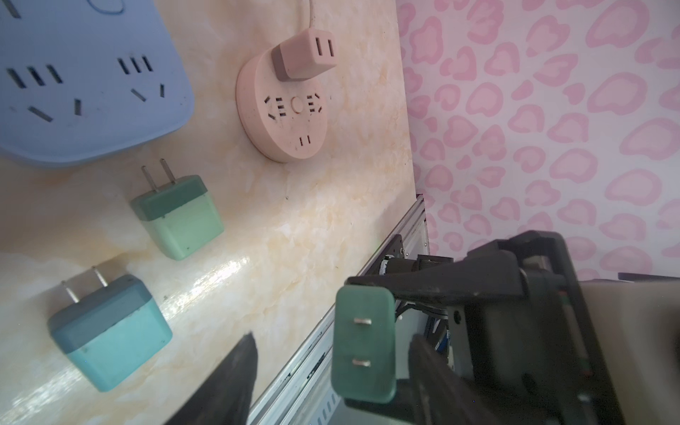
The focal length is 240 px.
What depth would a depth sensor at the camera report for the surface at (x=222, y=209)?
8.3 inches
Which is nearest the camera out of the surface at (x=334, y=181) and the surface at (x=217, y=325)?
the surface at (x=217, y=325)
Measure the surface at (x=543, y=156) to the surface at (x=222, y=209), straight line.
25.7 inches
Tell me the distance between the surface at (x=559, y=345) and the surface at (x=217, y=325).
8.9 inches
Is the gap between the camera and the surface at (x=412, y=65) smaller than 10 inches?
nope
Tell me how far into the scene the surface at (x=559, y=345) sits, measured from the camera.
3.8 inches
